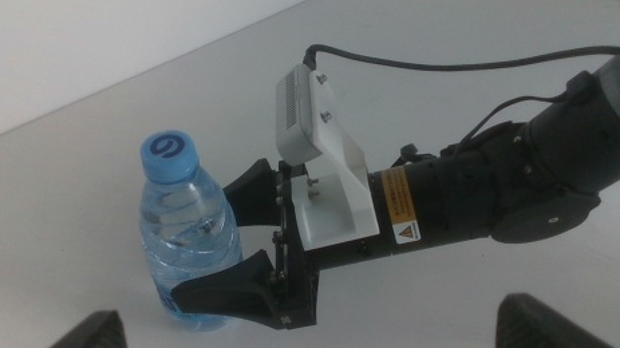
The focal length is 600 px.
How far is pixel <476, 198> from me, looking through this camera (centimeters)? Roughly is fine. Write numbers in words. thirty-five centimetres
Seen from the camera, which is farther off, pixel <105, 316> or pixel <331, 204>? pixel <331, 204>
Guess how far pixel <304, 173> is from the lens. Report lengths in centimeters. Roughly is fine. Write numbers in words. thirty-six centimetres
